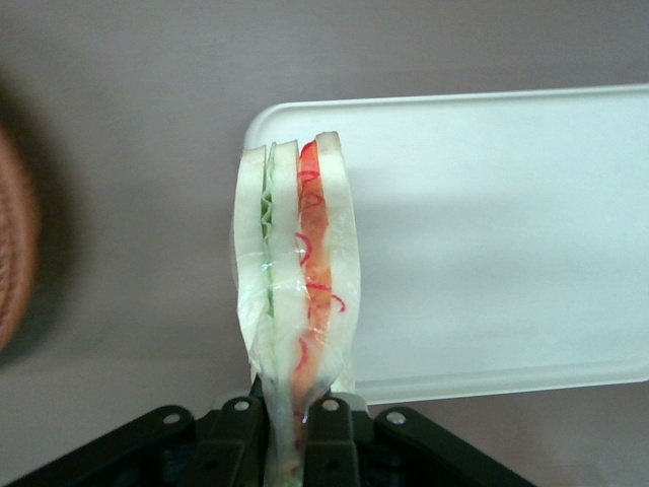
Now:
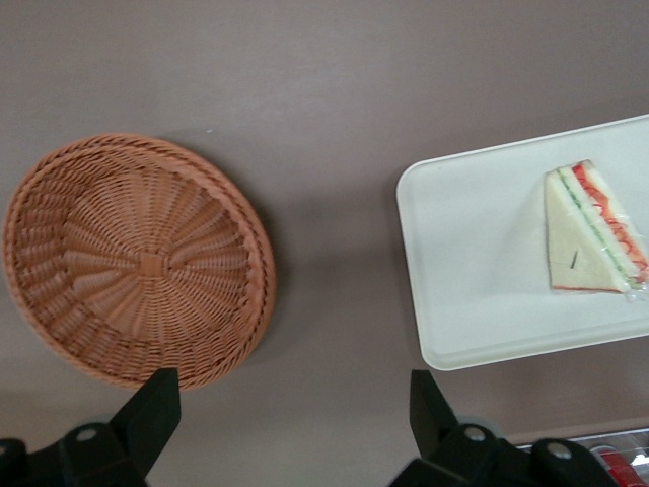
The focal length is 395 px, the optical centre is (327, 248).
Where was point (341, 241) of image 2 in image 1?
[168, 209]
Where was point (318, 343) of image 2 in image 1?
[131, 351]
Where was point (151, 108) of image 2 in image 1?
out of view
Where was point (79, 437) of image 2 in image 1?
on the gripper
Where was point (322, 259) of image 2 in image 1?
[140, 231]
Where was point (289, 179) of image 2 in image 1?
[93, 102]
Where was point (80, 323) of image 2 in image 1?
out of view
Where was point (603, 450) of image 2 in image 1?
out of view
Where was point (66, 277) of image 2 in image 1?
out of view
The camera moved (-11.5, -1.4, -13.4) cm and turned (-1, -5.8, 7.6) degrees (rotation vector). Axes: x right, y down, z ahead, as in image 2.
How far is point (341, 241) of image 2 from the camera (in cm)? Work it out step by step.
In image 1: (168, 209)
Lens distortion: small
Without the rotation = (168, 209) rotated by (1, 5.8, -7.6) degrees = (208, 222)
Disparity in x = 208 - 341 = -133 px
Pixels from centre = 208 - 327 = -119 px
Depth = (focal length * move right - pixels from centre * move ahead) / disparity = (395 * (-11.5) - (-119) * (-13.4)) / (-133) = (-4542.5 - 1594.6) / (-133) = -6137.1 / (-133) = 46.1 cm
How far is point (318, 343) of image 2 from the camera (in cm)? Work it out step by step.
In image 1: (131, 351)
Lens distortion: small
Without the rotation = (131, 351) rotated by (1, 5.8, -7.6) degrees = (193, 361)
Disparity in x = 193 - 318 = -125 px
Pixels from centre = 193 - 327 = -134 px
Depth = (focal length * move right - pixels from centre * move ahead) / disparity = (395 * (-11.5) - (-134) * (-13.4)) / (-125) = (-4542.5 - 1795.6) / (-125) = -6338.1 / (-125) = 50.7 cm
